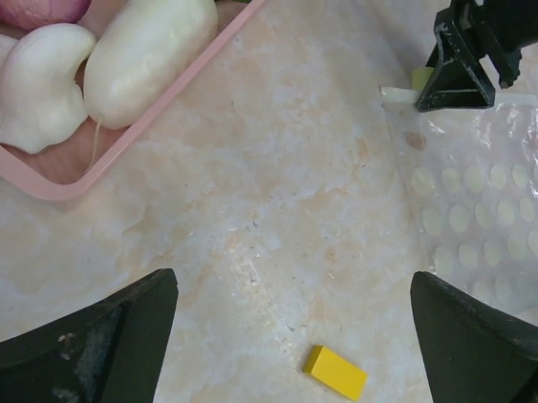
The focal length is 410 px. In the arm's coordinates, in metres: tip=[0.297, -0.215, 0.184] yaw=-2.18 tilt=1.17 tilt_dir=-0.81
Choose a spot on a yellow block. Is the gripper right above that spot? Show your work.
Yellow block: pixel (327, 367)
Going straight down, the gripper lands at: (187, 308)
Error right in the image ~ 0.111 m
Error up in the image ~ -0.042 m
Image right, in the arm's axes = (cos(yaw), sin(yaw)) = (cos(-2.18), sin(-2.18)) = (-0.572, -0.820)
Image up, in the arm's axes = (-sin(yaw), cos(yaw)) = (0.820, -0.572)
Move = error right * image right + error up * image up = 0.111 * (-0.572, -0.820) + (-0.042) * (0.820, -0.572) = (-0.098, -0.067) m
New position = tip + move = (0.297, -0.215) + (-0.098, -0.067) = (0.199, -0.282) m
Length of the move = sqrt((-0.098)**2 + (-0.067)**2) = 0.119 m
Lined up (within 0.02 m)? 0.119 >= 0.02, so no
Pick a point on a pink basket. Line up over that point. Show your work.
Pink basket: pixel (65, 166)
Going straight down, the gripper lands at: (187, 308)
Error right in the image ~ -0.090 m
Error up in the image ~ 0.090 m
Image right, in the arm's axes = (cos(yaw), sin(yaw)) = (cos(-2.18), sin(-2.18)) = (-0.572, -0.820)
Image up, in the arm's axes = (-sin(yaw), cos(yaw)) = (0.820, -0.572)
Move = error right * image right + error up * image up = -0.090 * (-0.572, -0.820) + 0.090 * (0.820, -0.572) = (0.125, 0.022) m
New position = tip + move = (0.297, -0.215) + (0.125, 0.022) = (0.422, -0.193) m
Length of the move = sqrt(0.125**2 + 0.022**2) = 0.127 m
Lined up before the move (within 0.02 m)? 0.127 >= 0.02, so no
